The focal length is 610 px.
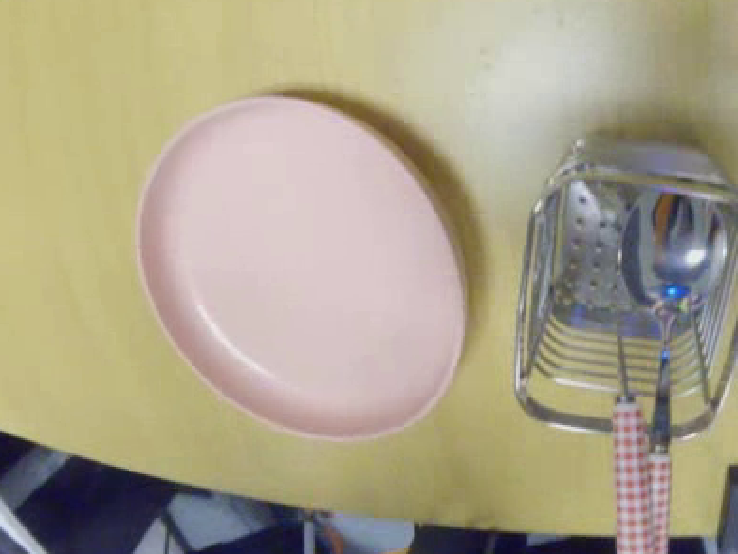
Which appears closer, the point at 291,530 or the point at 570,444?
the point at 570,444

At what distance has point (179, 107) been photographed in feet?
1.10

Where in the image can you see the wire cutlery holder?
[556,308]

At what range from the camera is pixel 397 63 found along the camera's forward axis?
27.1 centimetres

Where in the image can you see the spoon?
[676, 255]

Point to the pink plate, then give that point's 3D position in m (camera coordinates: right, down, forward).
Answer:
[304,260], at (-0.036, -0.010, 0.334)

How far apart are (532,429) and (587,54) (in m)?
0.23

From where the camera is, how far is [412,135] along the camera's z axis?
0.926ft

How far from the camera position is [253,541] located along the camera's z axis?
4.196ft

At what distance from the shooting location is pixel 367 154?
28.3 centimetres

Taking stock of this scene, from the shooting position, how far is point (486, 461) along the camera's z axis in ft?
1.17

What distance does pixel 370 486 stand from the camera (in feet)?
1.34

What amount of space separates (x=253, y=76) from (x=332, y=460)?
0.28 m

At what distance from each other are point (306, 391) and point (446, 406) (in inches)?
3.38

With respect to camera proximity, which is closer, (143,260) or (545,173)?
(545,173)

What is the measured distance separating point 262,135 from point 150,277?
11.8 centimetres

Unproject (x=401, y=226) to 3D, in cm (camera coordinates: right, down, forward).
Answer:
(1.5, -2.7, 29.6)

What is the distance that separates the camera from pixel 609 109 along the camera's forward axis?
237 mm

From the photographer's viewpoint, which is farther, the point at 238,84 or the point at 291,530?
the point at 291,530

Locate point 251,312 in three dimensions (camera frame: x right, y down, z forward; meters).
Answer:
(-0.072, 0.023, 0.363)
